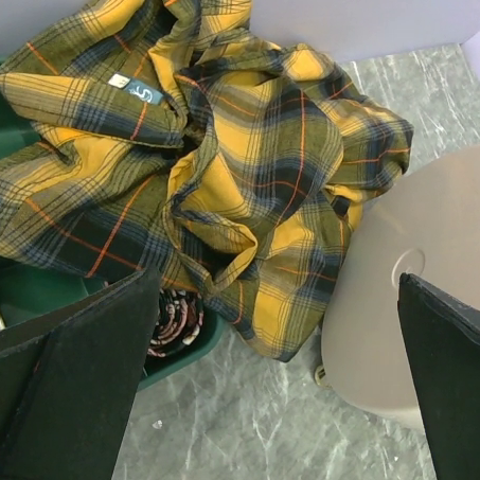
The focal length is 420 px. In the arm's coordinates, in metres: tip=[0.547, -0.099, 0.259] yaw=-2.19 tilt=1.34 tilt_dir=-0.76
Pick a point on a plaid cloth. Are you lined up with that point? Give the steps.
Plaid cloth: at (230, 185)
Where the gripper would land, going straight down: (161, 343)
Gap right in the picture ≈ 0.017 m
Gap up in the picture ≈ 0.097 m
Picture right, in the arm's axes = (cos(yaw), sin(yaw)) = (cos(-2.19), sin(-2.19)) = (-0.580, -0.814)
Picture up, in the arm's axes = (-sin(yaw), cos(yaw)) = (0.814, -0.580)
Move = gap right × picture right + gap up × picture up = 0.017 × (-0.580, -0.814) + 0.097 × (0.814, -0.580) = (0.069, -0.070) m
New position = tip + move = (0.547, -0.099) + (0.069, -0.070) = (0.616, -0.169) m
Distance to move = √(0.069² + (-0.070)²) = 0.098 m
Lined up (within 0.02 m)? 0.098 ≥ 0.02, so no
